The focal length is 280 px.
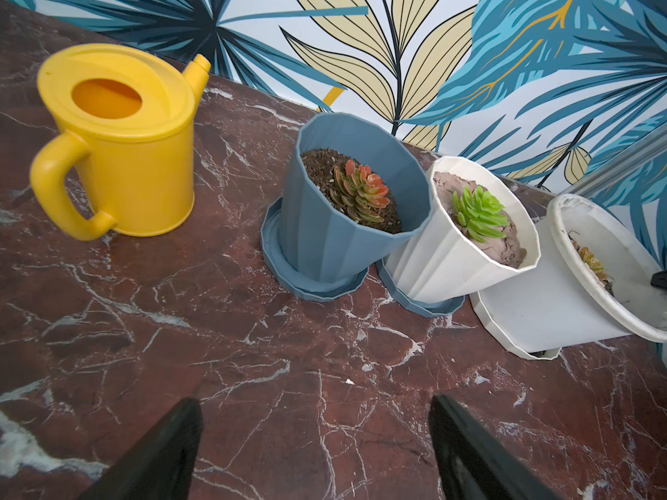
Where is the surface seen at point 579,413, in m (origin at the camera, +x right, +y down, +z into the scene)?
(0.328, 0.206, 0.400)

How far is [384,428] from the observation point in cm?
27.8

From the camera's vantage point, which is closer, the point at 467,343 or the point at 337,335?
the point at 337,335

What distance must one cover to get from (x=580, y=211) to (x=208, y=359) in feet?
1.534

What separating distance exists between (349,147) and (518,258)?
0.211 meters

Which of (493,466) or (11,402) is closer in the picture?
(493,466)

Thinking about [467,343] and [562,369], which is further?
[562,369]

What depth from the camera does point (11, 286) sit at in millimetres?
204

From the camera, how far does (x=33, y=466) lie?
0.556 feet

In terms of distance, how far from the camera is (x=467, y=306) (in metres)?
0.409

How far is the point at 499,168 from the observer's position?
69.0 cm

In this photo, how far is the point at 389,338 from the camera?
0.329 meters

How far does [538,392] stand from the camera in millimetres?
386

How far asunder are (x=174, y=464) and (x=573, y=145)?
856 millimetres

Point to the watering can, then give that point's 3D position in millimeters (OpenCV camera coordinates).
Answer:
[119, 142], at (-145, -68, 179)

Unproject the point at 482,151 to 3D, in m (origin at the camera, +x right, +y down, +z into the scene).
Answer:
(0.324, -0.205, 0.641)

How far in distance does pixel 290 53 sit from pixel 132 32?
0.764 ft

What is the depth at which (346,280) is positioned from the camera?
1.075 ft
